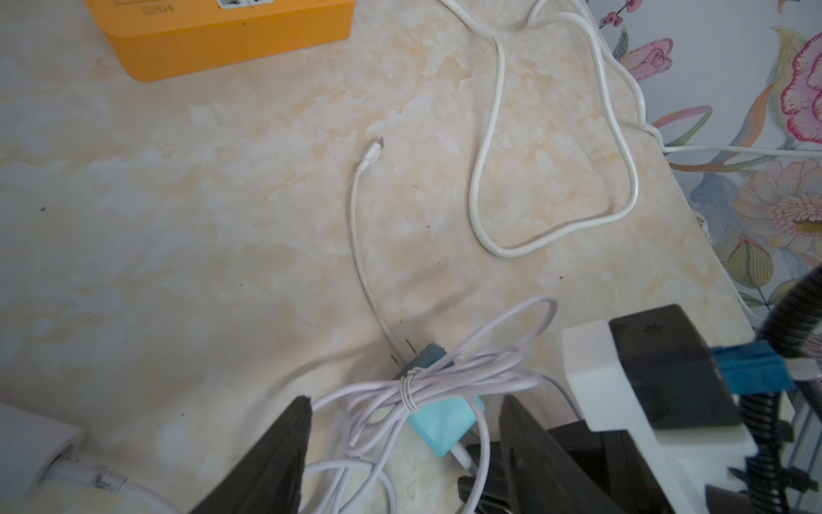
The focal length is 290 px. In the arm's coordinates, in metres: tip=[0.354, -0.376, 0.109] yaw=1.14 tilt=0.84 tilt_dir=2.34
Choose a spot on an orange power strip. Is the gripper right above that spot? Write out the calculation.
Orange power strip: at (169, 38)
Where the gripper would land: (353, 383)
Error right in the picture ≈ -0.120 m
Error up in the picture ≈ 0.177 m
Picture right, in the arm's axes = (cos(yaw), sin(yaw)) = (cos(1.14), sin(1.14)) = (0.418, 0.909)
Picture up, in the arm's axes = (-sin(yaw), cos(yaw)) = (-0.909, 0.418)
Move = error right · picture right + error up · picture up = -0.120 · (0.418, 0.909) + 0.177 · (-0.909, 0.418) = (-0.211, -0.035) m
Goal = tip + move = (0.354, -0.376) + (-0.211, -0.035) = (0.143, -0.411) m
Length of the move = √((-0.211)² + (-0.035)²) = 0.214 m
Lined up (within 0.02 m)? 0.214 ≥ 0.02, so no
